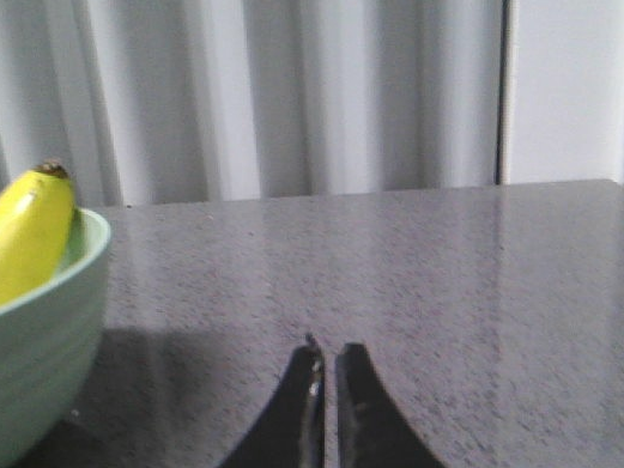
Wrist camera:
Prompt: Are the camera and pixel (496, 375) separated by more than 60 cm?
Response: No

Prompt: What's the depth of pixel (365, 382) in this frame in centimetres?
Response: 9 cm

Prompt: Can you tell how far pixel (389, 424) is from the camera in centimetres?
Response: 8 cm

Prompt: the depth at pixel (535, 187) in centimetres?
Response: 63 cm

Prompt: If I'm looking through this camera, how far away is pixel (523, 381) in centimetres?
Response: 30 cm

